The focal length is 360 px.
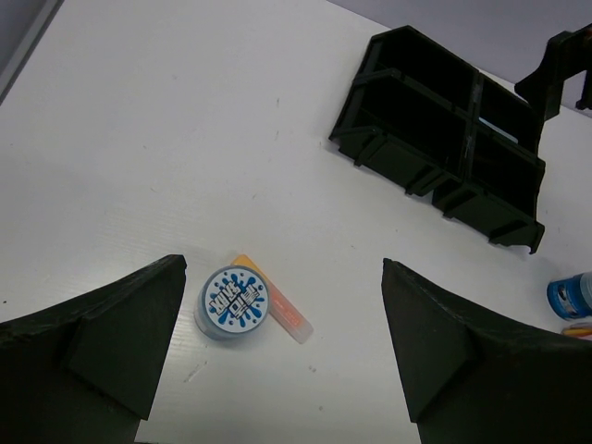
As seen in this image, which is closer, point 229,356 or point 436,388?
point 436,388

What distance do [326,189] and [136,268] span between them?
25.6cm

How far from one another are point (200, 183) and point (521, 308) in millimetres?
491

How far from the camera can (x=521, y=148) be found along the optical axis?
0.543 meters

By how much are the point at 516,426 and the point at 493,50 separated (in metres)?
0.816

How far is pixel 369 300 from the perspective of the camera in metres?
0.454

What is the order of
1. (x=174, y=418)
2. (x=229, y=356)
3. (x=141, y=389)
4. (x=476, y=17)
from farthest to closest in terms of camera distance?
(x=476, y=17) → (x=229, y=356) → (x=174, y=418) → (x=141, y=389)

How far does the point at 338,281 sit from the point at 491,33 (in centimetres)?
57.2

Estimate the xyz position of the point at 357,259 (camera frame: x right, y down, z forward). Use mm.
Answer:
(79, 44, 469)

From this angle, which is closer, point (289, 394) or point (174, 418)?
point (174, 418)

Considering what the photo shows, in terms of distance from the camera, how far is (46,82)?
1.360 feet

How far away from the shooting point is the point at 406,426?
41.1 centimetres

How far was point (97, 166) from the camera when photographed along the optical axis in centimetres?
40.0

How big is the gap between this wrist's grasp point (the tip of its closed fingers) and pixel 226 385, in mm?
267

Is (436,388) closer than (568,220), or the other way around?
(436,388)

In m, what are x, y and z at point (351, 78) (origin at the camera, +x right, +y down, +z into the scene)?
(0.089, -0.240, 0.589)

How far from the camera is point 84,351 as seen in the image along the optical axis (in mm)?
81

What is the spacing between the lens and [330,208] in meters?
0.484

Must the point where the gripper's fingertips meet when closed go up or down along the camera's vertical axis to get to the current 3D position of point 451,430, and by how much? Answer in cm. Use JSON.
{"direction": "down", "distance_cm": 3.0}

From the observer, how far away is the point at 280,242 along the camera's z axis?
0.441 m

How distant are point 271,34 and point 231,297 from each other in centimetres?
43.2

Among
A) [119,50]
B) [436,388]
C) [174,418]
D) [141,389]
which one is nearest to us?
[436,388]

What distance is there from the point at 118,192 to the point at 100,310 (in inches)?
13.65

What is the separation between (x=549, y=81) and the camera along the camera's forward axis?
1.344 ft

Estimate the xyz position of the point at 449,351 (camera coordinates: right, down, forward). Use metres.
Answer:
(0.035, 0.029, 0.082)

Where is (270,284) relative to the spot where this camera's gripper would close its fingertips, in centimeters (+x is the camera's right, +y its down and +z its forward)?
(-2.2, 4.9, 25.7)

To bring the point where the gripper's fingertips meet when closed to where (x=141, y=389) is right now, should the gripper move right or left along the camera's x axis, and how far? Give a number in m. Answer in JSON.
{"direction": "left", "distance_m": 0.041}
